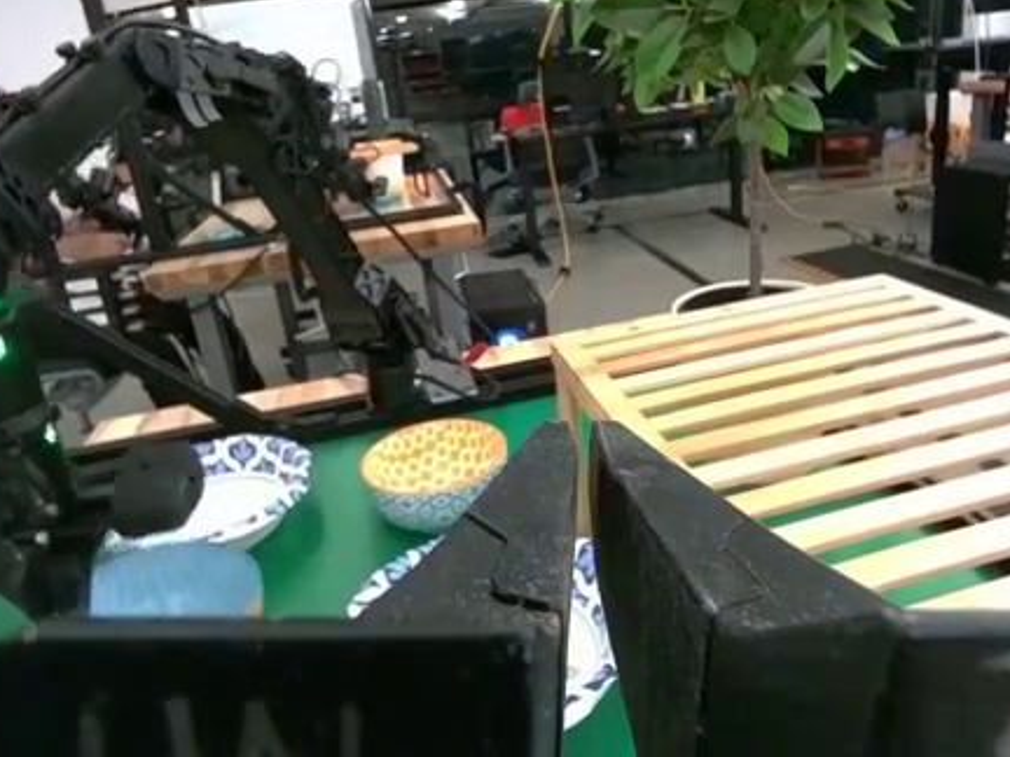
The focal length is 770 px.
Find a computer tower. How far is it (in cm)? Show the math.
Pixel: (990, 211)
Edges: (984, 281), (996, 162)
Apparent span = sqrt((996 - 984)**2 + (281 - 162)**2) = 120 px
Real span ~ 50.5 cm
Depth = focal length * real span / apparent span = 770 * 50.5 / 120 = 324.0 cm
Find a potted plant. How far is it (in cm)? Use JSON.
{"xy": [716, 17], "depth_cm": 48.5}
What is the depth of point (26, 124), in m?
0.424
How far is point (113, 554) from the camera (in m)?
0.543
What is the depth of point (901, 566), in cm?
25.6
